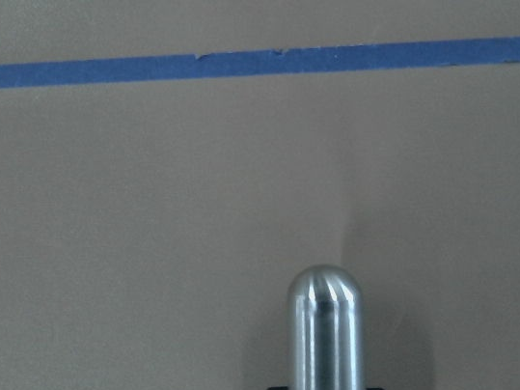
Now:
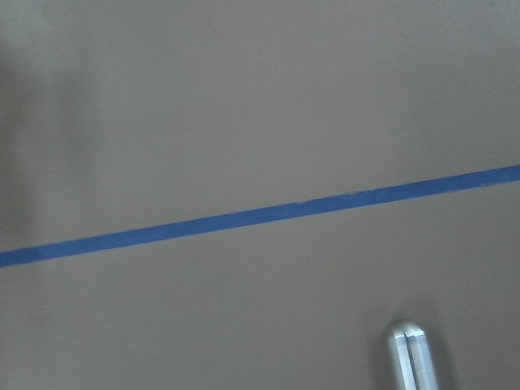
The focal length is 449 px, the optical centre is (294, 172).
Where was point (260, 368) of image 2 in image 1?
[99, 307]
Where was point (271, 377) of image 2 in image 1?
[115, 324]
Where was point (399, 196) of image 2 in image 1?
[362, 63]
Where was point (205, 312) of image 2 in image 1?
[26, 211]
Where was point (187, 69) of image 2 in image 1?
out of view
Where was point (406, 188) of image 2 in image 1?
[375, 52]
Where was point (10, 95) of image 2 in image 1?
out of view
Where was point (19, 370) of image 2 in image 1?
out of view
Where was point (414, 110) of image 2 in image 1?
out of view
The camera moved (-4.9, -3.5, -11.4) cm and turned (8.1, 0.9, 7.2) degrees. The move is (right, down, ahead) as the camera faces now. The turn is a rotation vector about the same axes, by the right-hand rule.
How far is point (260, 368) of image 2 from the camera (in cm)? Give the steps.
Match in image 1: (99, 307)
Lens distortion: small
Corrected for the turn = (99, 307) rotated by (-8.1, -0.9, -7.2) degrees = (103, 407)
Shift in x = 103 - 260 = -157 px
Pixels from centre = 103 - 294 = -191 px
Depth = (focal length · move right - pixels from centre · move ahead) / shift = (449 · (-4.9) - (-191) · (-11.4)) / (-157) = (-2200.1 - 2177.4) / (-157) = -4377.5 / (-157) = 27.9 cm
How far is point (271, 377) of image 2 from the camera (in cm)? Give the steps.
Match in image 1: (115, 324)
Lens distortion: small
Corrected for the turn = (115, 324) rotated by (-8.1, -0.9, -7.2) degrees = (121, 424)
Shift in x = 121 - 271 = -150 px
Pixels from centre = 121 - 294 = -173 px
Depth = (focal length · move right - pixels from centre · move ahead) / shift = (449 · (-4.9) - (-173) · (-11.4)) / (-150) = (-2200.1 - 1972.2) / (-150) = -4172.3 / (-150) = 27.8 cm
